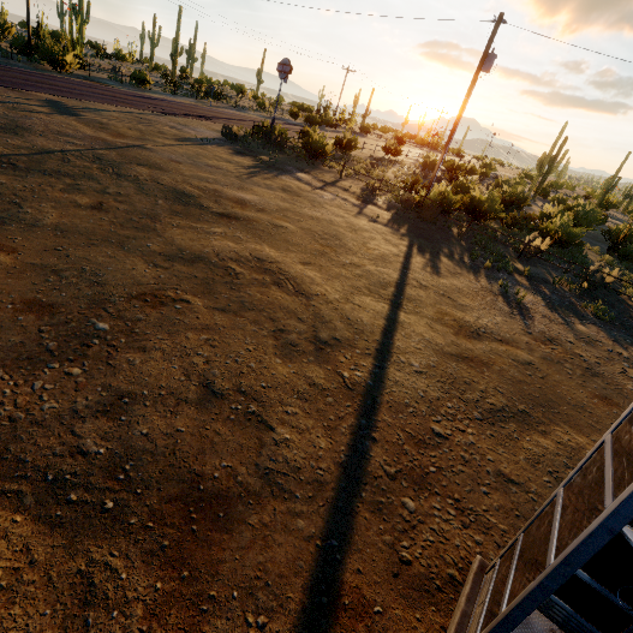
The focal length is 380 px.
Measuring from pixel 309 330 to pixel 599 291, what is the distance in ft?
48.1

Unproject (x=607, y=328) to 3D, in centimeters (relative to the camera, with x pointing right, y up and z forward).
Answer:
(870, -34, 1189)

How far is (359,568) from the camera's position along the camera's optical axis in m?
3.55

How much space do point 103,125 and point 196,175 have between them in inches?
246

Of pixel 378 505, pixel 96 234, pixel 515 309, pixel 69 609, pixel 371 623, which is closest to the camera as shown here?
pixel 69 609

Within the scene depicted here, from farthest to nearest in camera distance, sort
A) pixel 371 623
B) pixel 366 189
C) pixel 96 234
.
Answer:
pixel 366 189, pixel 96 234, pixel 371 623

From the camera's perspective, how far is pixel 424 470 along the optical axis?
4803 millimetres

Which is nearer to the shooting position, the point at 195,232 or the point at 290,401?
the point at 290,401

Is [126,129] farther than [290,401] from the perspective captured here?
Yes

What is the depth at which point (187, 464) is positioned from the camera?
12.8ft

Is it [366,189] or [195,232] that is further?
[366,189]

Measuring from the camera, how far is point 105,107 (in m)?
19.0

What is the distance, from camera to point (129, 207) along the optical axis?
30.0ft

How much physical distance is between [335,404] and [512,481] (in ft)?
7.99

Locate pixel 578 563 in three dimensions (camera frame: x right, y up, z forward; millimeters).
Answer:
(1497, -1416, 2299)

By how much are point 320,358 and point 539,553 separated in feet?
12.6

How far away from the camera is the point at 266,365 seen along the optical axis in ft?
18.4

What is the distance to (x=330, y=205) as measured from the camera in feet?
49.6

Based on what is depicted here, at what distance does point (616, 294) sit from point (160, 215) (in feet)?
57.5

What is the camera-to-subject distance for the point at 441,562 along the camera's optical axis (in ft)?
12.5

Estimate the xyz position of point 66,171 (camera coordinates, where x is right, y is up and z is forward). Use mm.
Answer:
(-6705, 3901, 9959)

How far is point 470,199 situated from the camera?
20.6m

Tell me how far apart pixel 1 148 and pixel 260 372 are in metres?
10.4
